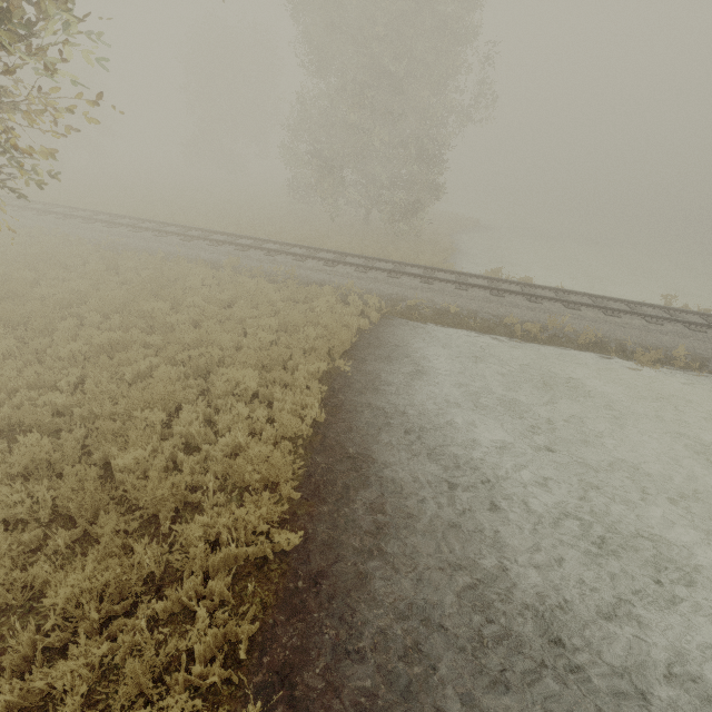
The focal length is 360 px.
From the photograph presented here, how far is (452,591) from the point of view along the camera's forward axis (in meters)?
4.88

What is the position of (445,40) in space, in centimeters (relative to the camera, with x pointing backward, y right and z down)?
(-1883, 474, -1668)

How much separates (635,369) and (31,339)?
689 inches

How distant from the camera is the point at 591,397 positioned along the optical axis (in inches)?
395

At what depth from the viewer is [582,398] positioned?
32.5ft

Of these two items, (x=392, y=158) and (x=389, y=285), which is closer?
(x=389, y=285)

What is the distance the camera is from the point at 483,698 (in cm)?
393

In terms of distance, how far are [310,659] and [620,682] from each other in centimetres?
369

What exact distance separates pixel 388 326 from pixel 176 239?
11231 mm

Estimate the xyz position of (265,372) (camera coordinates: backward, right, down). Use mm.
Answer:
(-8281, -2109, 375)

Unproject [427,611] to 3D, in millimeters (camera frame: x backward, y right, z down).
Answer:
(-4613, 930, 3309)

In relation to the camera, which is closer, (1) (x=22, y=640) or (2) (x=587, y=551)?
(1) (x=22, y=640)

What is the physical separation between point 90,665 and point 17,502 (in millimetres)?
2601

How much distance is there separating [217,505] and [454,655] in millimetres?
3786

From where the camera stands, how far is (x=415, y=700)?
151 inches

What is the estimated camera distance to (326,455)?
6730 mm

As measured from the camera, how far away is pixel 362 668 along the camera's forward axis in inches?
158

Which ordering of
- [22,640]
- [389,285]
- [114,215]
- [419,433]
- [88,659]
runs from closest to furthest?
[88,659]
[22,640]
[419,433]
[389,285]
[114,215]

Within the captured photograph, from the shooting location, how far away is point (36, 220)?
17.3 meters

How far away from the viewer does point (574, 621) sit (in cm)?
477

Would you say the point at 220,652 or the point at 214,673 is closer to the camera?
the point at 214,673

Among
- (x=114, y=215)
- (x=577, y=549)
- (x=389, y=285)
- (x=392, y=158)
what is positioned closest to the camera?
(x=577, y=549)

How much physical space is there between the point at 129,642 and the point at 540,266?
1039 inches
